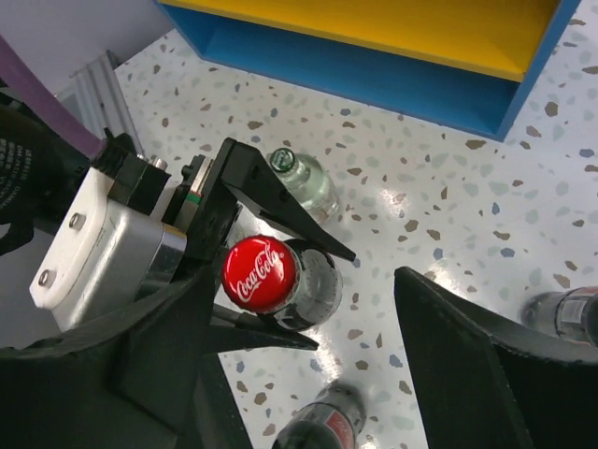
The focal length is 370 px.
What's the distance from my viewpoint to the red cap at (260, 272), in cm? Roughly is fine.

approx. 13 cm

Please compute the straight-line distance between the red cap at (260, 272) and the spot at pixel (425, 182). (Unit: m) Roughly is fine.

approx. 0.41 m

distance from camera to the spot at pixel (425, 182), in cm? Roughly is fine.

approx. 49 cm

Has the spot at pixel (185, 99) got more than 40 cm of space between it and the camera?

yes

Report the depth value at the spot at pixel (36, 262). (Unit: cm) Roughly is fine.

approx. 64 cm

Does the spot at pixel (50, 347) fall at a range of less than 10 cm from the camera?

yes

